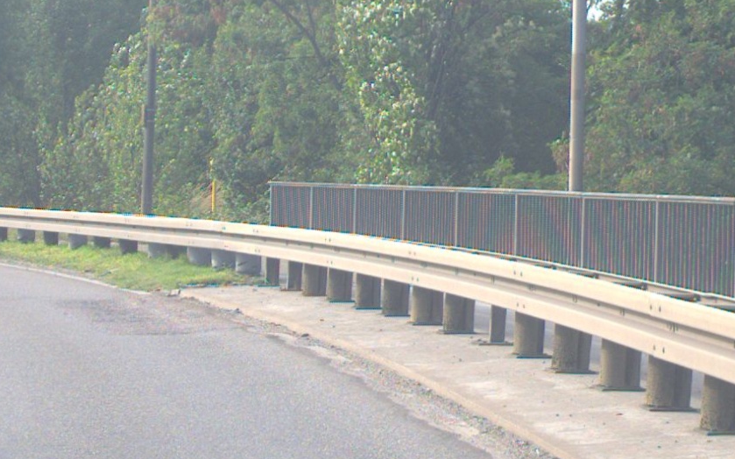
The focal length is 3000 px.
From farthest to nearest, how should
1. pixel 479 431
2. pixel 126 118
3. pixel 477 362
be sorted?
pixel 126 118 → pixel 477 362 → pixel 479 431

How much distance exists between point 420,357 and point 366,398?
2.33 meters

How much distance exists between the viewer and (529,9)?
4810 centimetres

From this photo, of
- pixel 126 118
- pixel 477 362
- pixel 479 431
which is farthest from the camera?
pixel 126 118

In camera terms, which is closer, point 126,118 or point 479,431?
point 479,431

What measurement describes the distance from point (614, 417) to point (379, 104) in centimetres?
2892

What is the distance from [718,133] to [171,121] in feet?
122

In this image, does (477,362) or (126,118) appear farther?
(126,118)

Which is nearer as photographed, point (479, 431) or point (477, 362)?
point (479, 431)

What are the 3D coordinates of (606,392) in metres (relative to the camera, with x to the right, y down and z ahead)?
(1.34, 0.91, 16.78)

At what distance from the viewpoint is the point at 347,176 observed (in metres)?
48.1

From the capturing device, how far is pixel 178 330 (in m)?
24.8

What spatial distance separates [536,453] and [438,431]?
1.27 meters

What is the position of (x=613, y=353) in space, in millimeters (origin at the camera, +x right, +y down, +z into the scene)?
(1512, 758, 18431)

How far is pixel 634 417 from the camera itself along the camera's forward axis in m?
15.5

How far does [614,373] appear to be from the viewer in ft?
59.1

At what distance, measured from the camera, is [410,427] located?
15.9m

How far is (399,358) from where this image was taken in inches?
814

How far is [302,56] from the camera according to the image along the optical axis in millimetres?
46028

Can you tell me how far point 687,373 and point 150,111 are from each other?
50021mm

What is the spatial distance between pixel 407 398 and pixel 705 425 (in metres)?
3.15

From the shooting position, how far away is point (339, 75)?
46.8m

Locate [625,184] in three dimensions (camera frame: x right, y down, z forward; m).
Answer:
(2.90, -0.51, 33.72)
